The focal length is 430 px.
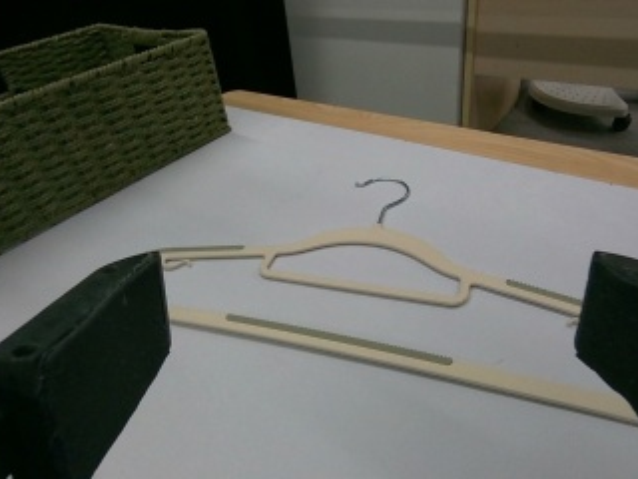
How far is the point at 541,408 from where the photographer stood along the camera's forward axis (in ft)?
0.719

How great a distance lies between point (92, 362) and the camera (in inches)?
2.67

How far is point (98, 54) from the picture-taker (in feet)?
2.117

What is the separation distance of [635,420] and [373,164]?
1.003 feet

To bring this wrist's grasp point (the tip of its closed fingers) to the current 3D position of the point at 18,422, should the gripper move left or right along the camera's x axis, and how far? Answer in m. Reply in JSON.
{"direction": "left", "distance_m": 0.053}

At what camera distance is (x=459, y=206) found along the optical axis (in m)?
0.367

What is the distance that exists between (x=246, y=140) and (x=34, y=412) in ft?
1.637

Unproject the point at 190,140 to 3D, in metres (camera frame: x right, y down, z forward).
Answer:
(-0.152, -0.117, 0.519)

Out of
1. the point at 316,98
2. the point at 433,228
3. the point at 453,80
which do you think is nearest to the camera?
the point at 433,228

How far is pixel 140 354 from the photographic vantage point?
8.2cm

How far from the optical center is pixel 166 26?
4.298 feet

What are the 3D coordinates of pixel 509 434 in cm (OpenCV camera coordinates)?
(9.5, 9.7, 21.1)

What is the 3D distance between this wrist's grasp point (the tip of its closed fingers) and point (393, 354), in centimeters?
16.1

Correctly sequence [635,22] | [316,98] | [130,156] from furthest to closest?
[316,98] → [635,22] → [130,156]

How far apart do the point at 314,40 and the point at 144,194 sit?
4.867ft

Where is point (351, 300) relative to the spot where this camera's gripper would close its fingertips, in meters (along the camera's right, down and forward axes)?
(0.011, 0.036, 0.187)

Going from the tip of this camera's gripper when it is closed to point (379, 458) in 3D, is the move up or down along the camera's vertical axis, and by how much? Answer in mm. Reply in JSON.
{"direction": "down", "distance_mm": 101}

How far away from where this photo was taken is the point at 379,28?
60.34 inches

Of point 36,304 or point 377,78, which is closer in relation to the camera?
point 36,304

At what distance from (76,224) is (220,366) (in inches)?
10.06

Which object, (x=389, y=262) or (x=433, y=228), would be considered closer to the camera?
(x=389, y=262)

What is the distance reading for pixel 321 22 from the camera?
5.449ft

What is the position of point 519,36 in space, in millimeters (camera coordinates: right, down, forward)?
(616, -622, 1302)

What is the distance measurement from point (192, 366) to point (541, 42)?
1.418 m

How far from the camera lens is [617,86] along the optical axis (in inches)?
47.76

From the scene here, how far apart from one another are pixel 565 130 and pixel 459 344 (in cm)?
176.4

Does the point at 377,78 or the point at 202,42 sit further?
the point at 377,78
